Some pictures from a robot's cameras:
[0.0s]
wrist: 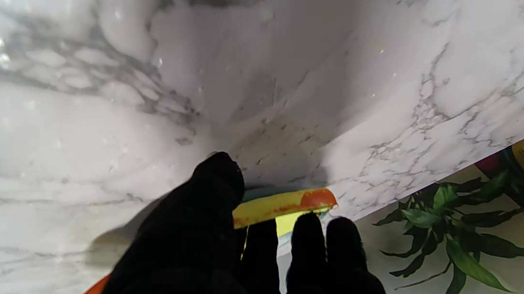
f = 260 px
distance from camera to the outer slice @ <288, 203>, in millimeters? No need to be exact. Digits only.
157
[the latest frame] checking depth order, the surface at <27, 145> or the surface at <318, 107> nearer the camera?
surface at <27, 145>
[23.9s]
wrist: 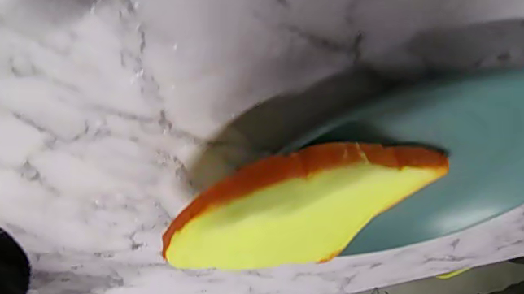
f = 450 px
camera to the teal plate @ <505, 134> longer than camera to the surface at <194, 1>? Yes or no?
Yes
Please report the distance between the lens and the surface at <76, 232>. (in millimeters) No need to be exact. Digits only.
258
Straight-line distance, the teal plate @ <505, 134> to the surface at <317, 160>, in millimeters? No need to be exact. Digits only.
103
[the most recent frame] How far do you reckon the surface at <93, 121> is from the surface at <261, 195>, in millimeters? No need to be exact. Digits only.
74
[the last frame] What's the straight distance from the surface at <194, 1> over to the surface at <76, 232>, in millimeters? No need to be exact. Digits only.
178
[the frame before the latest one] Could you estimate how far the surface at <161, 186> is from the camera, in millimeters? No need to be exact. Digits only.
143
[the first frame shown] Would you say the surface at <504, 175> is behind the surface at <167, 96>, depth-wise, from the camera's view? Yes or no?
Yes
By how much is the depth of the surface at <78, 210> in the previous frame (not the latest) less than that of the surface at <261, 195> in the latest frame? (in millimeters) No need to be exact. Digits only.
52
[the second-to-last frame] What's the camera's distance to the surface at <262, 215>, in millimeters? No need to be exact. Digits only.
148
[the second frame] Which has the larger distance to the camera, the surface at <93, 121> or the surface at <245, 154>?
surface at <245, 154>
